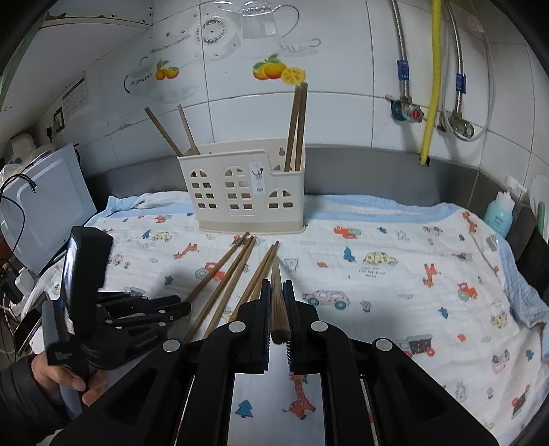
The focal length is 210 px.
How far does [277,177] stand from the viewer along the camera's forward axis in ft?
0.953

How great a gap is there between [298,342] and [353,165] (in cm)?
38.5

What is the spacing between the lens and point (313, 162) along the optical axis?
1.291 ft

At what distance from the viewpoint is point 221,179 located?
299 millimetres

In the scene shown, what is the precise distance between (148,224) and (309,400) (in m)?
0.441

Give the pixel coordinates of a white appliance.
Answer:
(38, 206)

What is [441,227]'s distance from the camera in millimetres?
325

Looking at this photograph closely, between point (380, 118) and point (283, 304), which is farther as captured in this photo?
point (380, 118)

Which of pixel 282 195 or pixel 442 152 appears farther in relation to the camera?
pixel 442 152

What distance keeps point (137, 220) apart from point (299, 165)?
397 millimetres

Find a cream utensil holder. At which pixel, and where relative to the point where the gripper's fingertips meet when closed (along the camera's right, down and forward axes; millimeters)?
[240,192], offset (-51, -98, 181)

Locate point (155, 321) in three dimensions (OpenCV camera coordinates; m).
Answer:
(-0.114, 0.084, 0.168)

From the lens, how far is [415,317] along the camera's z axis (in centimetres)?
19.9

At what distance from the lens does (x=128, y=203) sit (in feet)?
1.572

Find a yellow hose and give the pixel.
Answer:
[437,85]

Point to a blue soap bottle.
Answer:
(499, 214)

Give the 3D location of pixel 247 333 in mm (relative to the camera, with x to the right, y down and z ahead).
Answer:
(-10, 40, 77)

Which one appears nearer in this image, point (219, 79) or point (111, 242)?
point (111, 242)

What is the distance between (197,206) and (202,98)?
9.27 inches

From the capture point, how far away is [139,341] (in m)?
0.129

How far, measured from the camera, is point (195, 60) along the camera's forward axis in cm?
30.3
